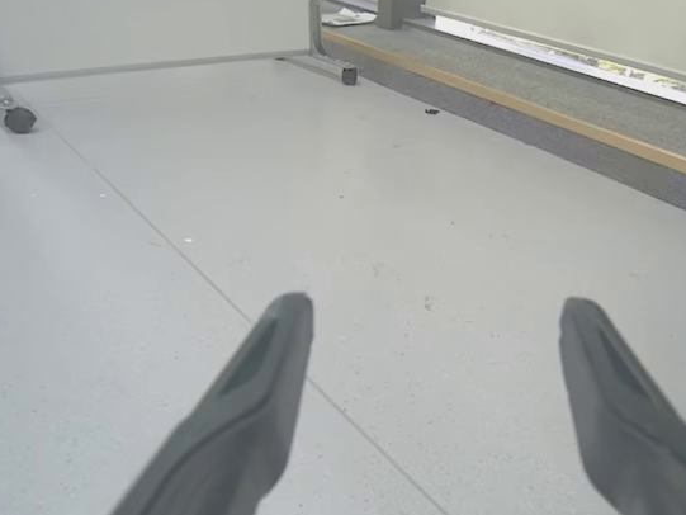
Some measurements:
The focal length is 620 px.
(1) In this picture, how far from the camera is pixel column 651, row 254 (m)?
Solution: I'd estimate 1.06 m.
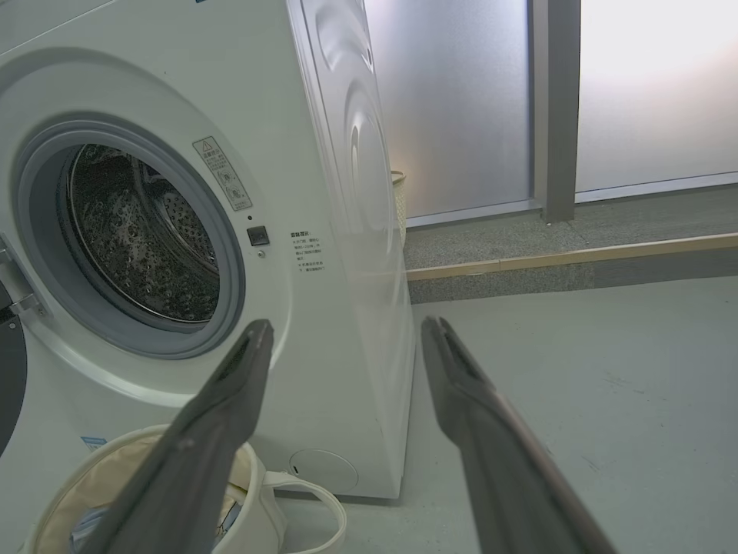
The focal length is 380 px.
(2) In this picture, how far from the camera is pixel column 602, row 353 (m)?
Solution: I'd estimate 0.83 m.
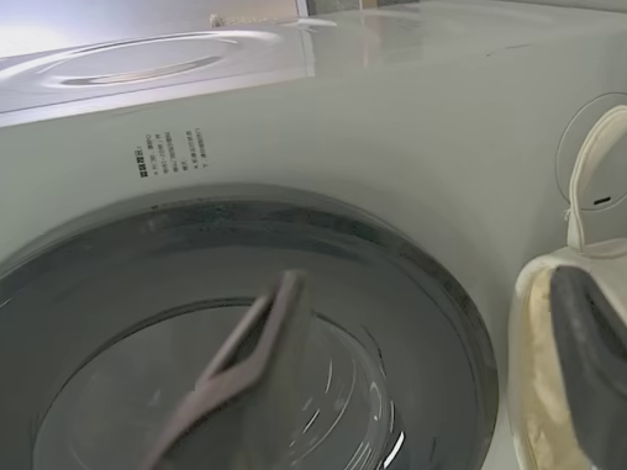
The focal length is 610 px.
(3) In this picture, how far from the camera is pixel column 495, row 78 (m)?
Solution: I'd estimate 0.44 m.
